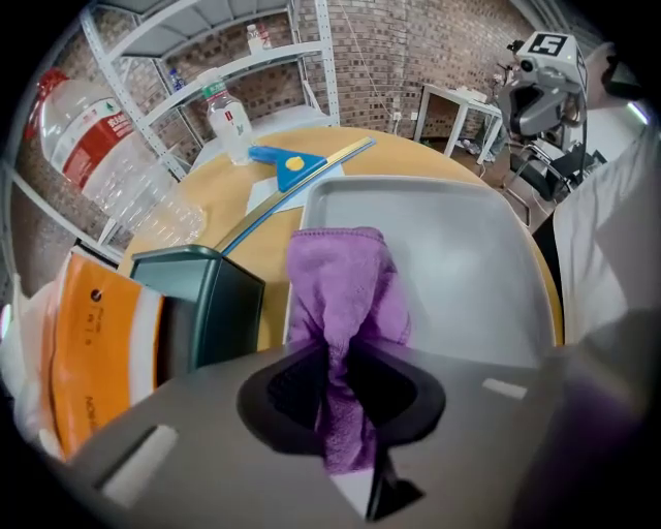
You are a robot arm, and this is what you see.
Please report how much more distance separates the camera from the grey tray at (465, 247) than from the purple cloth at (347, 296). Answer in centimetres. Just about 3.4 cm.
The spot at (255, 217) is how far from the dark green box at (206, 300) (centimetres)? About 13.5 cm, straight-line.
Depth reading at the dark green box at (206, 300) (centimetres)? About 7.9 cm.
What distance is the round tabletop at (206, 195) from the camera at (centimetres)? About 24.5 cm from the camera.
What's the camera's distance to the spot at (226, 310) (centimetres)? That's 9.4 cm.
What is the depth value of the spot at (405, 153) (centimetres)? 23.2 cm or so.
